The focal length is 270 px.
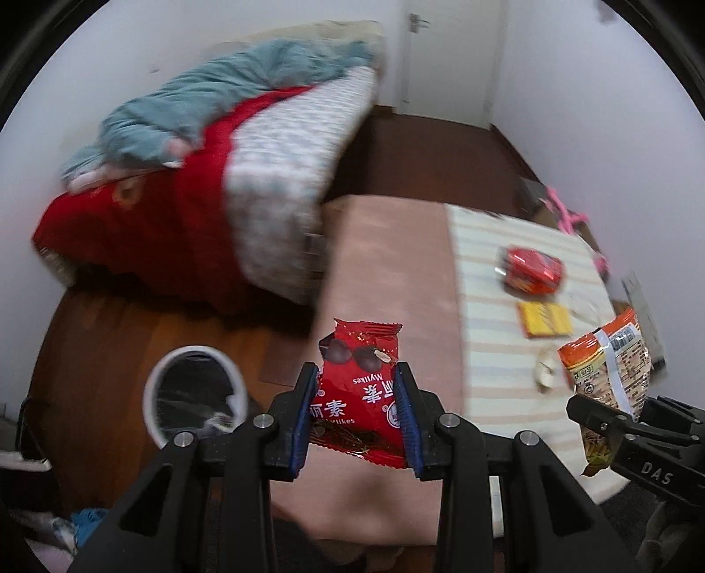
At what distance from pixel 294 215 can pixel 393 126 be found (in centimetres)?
183.9

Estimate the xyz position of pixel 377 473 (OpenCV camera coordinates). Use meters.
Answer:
(0.026, 0.200, 0.265)

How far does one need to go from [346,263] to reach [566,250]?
506 mm

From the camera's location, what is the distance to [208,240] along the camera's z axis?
1.970ft

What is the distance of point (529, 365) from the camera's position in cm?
33.6

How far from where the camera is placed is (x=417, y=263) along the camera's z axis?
437 millimetres

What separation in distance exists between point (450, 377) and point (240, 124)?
1005mm

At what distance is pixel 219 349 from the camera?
2.673 ft

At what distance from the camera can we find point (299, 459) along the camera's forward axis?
68 mm

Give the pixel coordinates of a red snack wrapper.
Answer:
[359,396]

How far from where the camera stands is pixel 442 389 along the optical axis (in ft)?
1.06

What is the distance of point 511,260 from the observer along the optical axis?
1.237 feet

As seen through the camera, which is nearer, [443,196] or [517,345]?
[517,345]

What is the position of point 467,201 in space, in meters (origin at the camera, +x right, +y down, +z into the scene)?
(0.590, -0.513, 1.273)

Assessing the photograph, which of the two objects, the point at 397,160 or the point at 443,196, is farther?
the point at 397,160

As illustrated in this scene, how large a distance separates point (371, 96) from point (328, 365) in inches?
59.90

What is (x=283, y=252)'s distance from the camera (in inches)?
23.84

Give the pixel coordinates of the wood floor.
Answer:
(110, 334)

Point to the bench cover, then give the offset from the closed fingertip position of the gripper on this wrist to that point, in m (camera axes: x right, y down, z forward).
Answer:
(388, 264), offset (0.055, -0.092, 0.305)

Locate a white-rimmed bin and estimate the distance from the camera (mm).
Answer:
[193, 392], 597 mm

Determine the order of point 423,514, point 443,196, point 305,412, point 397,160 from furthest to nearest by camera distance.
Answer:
point 397,160, point 443,196, point 423,514, point 305,412
